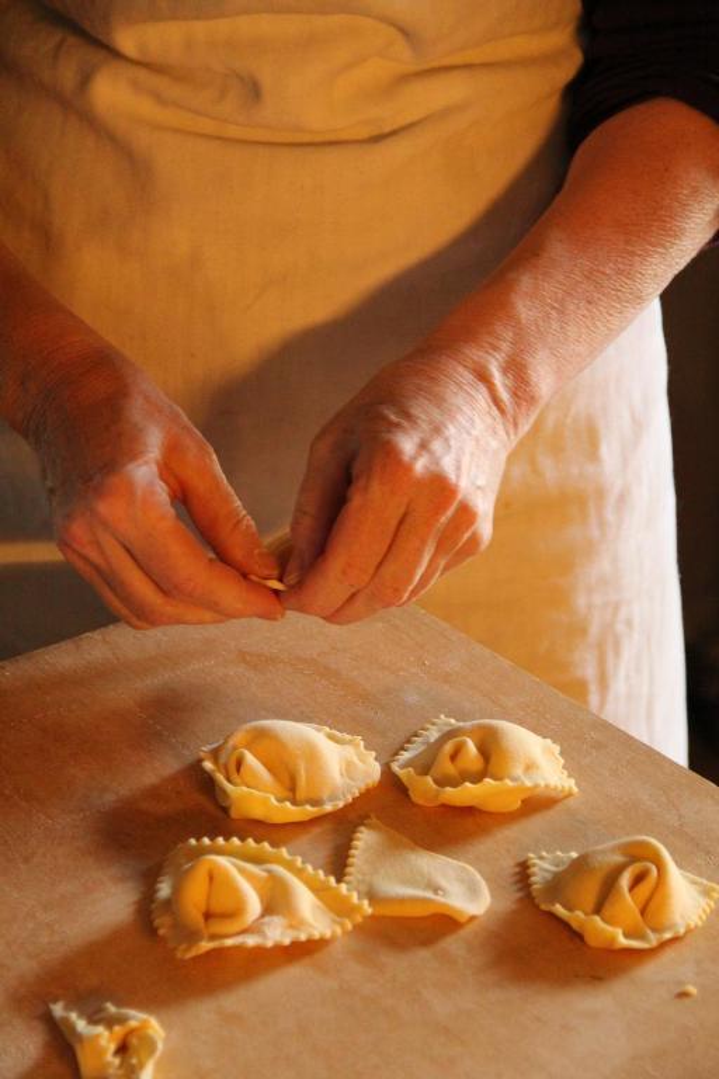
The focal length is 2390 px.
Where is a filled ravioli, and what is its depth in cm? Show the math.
Pixel: (246, 898)
Opposite edges: (156, 892), (367, 904)
Apparent size = √((367 - 156)² + (904 - 892)²) = 211 px
Actual size ≈ 7.2 cm
Depth = focal length · actual size / apparent size = 2390 · 7.2 / 211 = 81.6 cm
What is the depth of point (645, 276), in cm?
97.3
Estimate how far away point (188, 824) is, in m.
0.868
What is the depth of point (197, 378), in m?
1.029
